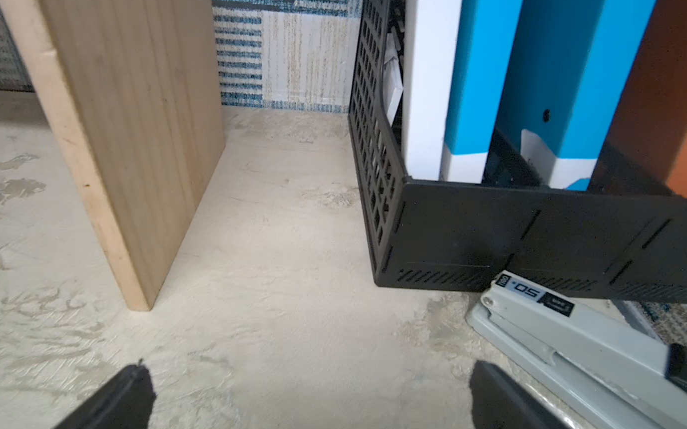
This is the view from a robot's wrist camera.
What is the true 3D distance from the spot at pixel 530,284 to the spot at pixel 434,232 (cm)? 6.7 cm
Determine whether the spot at pixel 243,38 is positioned farther from the camera than the spot at pixel 530,284. Return a boolean. True
Can you tell me whether the spot at pixel 526,188 or the spot at pixel 152,17 is closer to the camera? The spot at pixel 152,17
Who's farther from the camera here, the spot at pixel 434,232 or the spot at pixel 311,188? The spot at pixel 311,188
